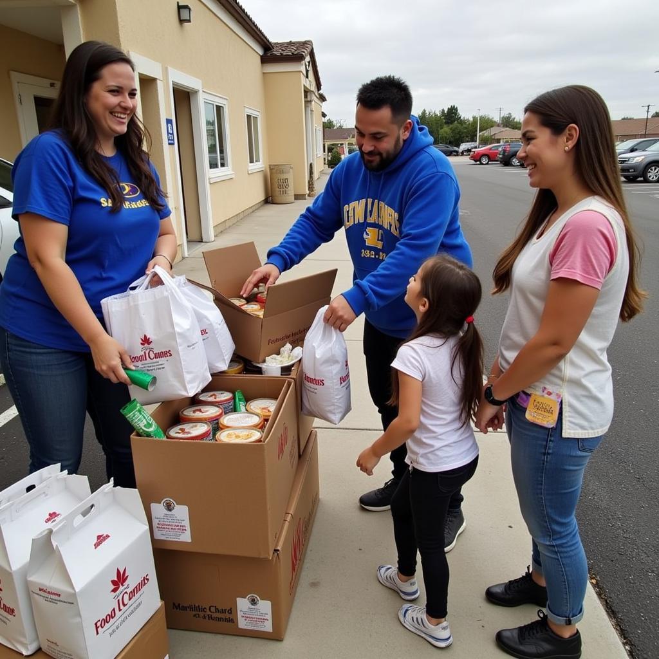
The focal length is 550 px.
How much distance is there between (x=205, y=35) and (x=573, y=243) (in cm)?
1049

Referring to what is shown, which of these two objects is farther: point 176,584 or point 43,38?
point 43,38

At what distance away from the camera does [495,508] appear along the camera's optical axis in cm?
285

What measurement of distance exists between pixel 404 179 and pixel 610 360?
11.6 ft

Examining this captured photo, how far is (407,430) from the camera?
5.87 ft

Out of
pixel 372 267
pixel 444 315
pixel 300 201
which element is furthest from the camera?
pixel 300 201

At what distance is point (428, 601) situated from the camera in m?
2.04

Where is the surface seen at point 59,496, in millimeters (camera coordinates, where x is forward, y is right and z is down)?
(1764, -868, 537)

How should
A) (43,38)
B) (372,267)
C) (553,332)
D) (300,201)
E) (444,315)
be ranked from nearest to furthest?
(553,332), (444,315), (372,267), (43,38), (300,201)

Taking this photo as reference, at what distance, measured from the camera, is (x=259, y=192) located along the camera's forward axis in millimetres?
15875

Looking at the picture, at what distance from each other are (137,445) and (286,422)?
1.77 feet

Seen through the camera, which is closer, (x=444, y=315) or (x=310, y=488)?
(x=444, y=315)

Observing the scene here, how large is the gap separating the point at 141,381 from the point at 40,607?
2.26ft

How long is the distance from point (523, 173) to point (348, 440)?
29.9 metres

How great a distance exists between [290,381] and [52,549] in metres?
1.01

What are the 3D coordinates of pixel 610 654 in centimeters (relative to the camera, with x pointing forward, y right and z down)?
(201, 103, 119)

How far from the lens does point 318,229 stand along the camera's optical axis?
290cm

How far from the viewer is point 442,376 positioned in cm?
182

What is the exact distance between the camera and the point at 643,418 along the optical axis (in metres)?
3.87

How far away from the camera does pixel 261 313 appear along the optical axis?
240cm

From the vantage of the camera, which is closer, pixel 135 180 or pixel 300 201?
pixel 135 180

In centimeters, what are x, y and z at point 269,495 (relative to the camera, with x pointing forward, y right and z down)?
(178, -19, 54)

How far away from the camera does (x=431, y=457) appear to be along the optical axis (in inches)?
73.5
